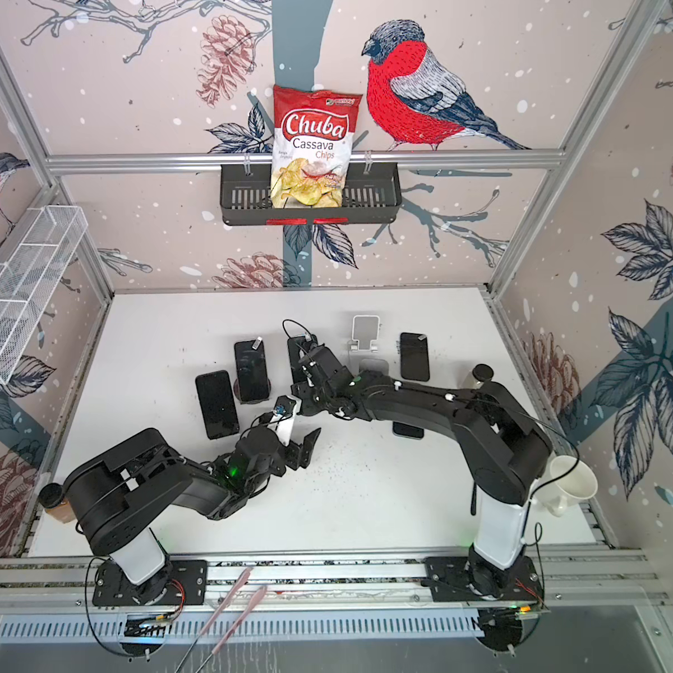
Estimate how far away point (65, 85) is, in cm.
85.2
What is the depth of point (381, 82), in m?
0.860
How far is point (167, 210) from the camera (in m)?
1.071
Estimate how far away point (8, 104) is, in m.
0.827
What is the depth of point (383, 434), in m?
0.936
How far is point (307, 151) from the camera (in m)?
0.857
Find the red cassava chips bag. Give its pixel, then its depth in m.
(313, 131), 0.845 m
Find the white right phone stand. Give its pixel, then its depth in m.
(364, 333), 1.021 m
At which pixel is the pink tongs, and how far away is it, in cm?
(230, 634), 68.2 cm
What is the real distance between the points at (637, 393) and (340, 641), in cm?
71.0
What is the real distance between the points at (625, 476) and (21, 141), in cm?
143.4
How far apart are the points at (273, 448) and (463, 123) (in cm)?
81.9
